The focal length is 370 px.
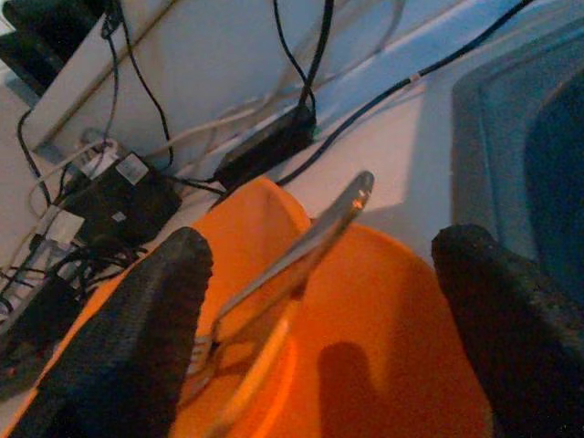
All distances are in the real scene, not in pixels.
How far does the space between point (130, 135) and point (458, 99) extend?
0.45 metres

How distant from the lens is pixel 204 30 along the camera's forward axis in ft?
1.25

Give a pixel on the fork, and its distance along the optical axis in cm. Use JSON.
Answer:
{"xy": [282, 265], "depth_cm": 13.5}

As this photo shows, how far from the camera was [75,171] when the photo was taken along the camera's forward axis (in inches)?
22.46

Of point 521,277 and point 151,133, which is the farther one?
point 151,133

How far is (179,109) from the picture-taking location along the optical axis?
1.549ft

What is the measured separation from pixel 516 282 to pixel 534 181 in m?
0.16

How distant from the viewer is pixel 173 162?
0.54 meters

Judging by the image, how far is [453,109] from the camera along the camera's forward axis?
0.27 m

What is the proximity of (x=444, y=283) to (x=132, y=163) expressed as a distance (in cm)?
50.3

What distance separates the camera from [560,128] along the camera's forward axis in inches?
8.57

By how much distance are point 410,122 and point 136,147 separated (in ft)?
1.37

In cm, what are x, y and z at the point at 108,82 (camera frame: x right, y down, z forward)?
(-24.8, -18.3, 48.5)

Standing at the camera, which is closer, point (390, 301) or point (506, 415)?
point (506, 415)

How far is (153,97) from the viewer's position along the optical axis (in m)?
0.47

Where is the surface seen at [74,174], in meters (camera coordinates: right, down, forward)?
(-0.314, -0.065, 0.521)

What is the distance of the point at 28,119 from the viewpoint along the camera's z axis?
57.9cm

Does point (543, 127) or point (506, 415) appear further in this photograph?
point (543, 127)
